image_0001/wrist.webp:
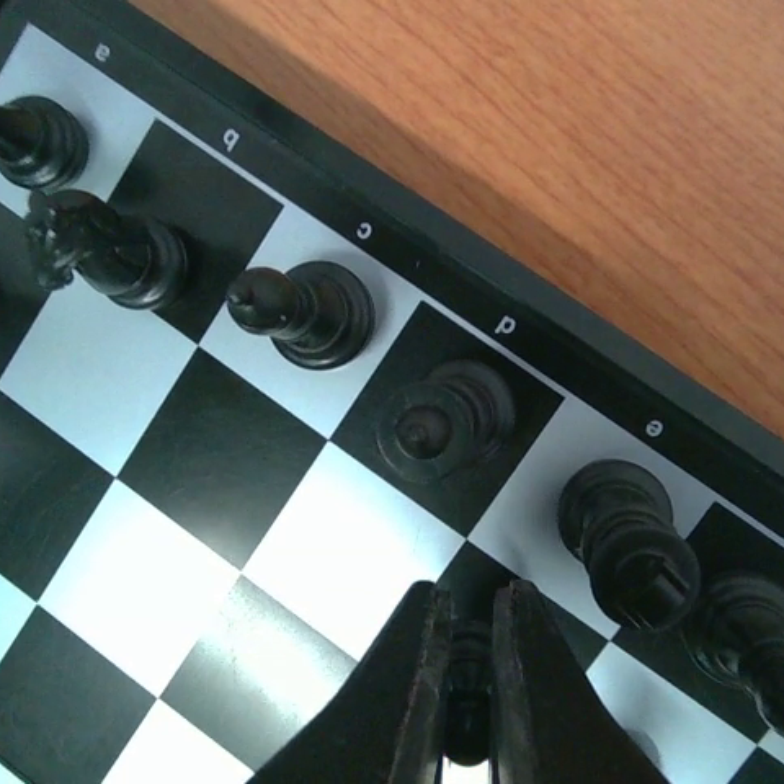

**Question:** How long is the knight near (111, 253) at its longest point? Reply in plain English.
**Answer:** The longest side of the knight near (111, 253) is approximately 2.8cm.

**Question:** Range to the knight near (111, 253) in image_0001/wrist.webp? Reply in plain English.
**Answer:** The knight near (111, 253) in image_0001/wrist.webp lies at roughly 10.5cm from the camera.

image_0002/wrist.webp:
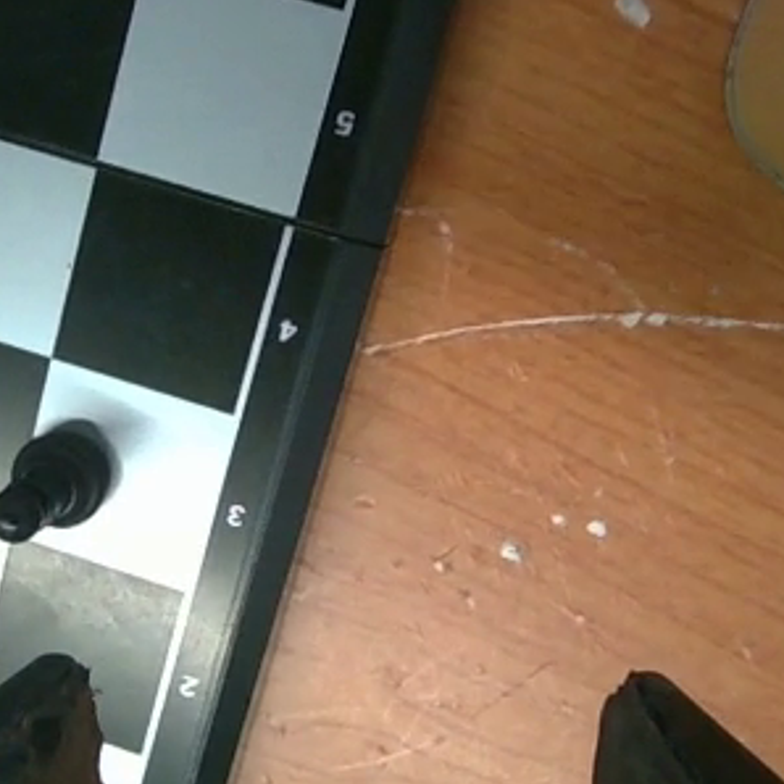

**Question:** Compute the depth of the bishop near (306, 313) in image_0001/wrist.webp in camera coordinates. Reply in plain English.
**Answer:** Seen from the camera, the bishop near (306, 313) in image_0001/wrist.webp lies at a depth of 9.7cm.

